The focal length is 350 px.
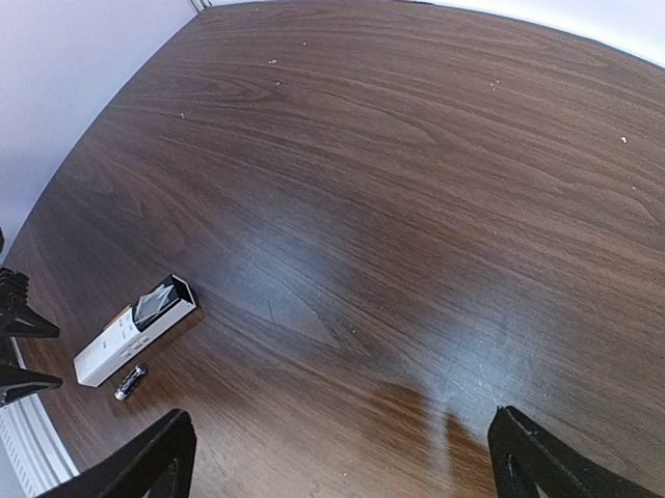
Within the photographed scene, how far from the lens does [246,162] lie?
340mm

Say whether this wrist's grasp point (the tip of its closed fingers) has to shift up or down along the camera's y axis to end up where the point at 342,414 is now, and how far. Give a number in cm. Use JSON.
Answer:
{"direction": "down", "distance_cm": 5.7}

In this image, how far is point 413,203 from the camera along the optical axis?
0.27 meters

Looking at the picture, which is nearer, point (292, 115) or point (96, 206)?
point (292, 115)

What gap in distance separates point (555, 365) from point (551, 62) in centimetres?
30.8

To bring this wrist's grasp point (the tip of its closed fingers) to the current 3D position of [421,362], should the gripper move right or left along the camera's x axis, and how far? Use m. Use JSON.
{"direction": "right", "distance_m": 0.053}

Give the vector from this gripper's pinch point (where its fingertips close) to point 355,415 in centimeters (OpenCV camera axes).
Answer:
(1.0, 5.7, 12.3)

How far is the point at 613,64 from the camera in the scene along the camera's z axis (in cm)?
27.4

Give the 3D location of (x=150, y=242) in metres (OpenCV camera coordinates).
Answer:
(-0.196, -0.005, 0.334)

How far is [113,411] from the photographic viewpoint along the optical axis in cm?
26.2

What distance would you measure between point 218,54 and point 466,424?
0.57 m

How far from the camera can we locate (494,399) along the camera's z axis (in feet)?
0.64

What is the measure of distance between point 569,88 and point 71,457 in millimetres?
641

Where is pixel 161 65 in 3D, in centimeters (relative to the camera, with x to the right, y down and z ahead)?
(-32.0, -32.9, 52.9)

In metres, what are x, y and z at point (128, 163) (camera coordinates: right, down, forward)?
(-0.285, -0.114, 0.413)

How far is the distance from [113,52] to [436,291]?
2.392 ft

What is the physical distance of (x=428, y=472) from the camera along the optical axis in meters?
0.19

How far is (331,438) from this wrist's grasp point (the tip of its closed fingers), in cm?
14.0

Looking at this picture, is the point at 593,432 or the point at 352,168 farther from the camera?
the point at 352,168

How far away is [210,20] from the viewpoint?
563mm

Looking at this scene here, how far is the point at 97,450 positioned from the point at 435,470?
0.31m

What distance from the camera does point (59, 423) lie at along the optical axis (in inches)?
10.72

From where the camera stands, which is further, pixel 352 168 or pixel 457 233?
pixel 352 168

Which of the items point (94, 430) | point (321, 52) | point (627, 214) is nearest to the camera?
point (627, 214)

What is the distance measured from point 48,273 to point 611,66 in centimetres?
75.6

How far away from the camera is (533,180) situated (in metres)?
0.25

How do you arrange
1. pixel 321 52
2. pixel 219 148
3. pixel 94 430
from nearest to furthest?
pixel 94 430 → pixel 219 148 → pixel 321 52
